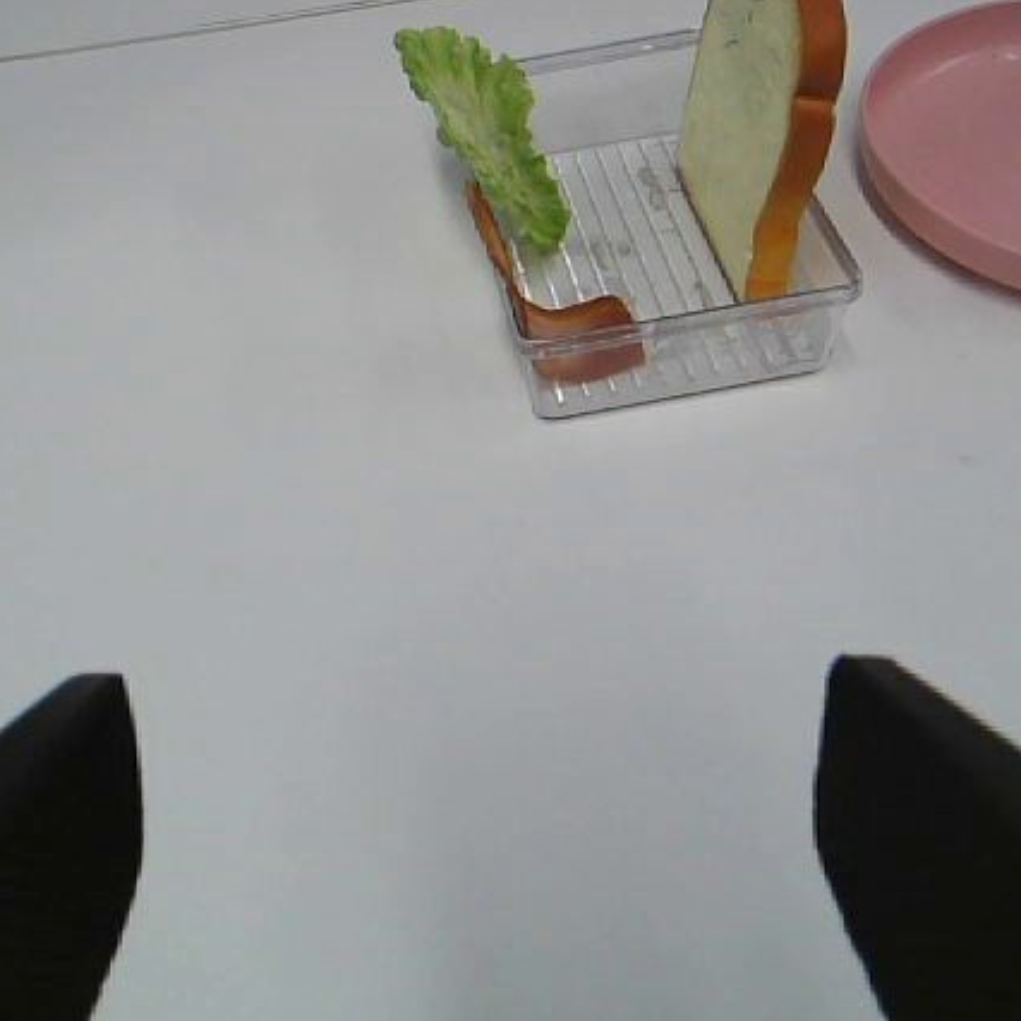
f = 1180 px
<question>Quick question, how long is the lettuce?</question>
<answer>11.2 centimeters</answer>
<question>Could you estimate how far the lettuce is from the camera?</question>
<answer>53.1 centimeters</answer>
